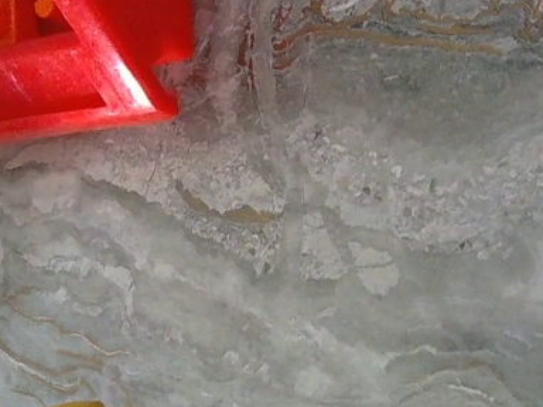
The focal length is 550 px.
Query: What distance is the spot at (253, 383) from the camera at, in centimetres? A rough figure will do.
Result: ~17 cm
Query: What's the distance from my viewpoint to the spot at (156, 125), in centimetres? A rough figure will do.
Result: ~19 cm
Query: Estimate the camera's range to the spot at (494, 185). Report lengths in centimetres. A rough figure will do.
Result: ~14 cm
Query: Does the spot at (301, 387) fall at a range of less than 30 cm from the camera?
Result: Yes
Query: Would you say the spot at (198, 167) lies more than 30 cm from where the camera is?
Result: No
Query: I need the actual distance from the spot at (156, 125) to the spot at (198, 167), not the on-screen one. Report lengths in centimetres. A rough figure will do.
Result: ~2 cm
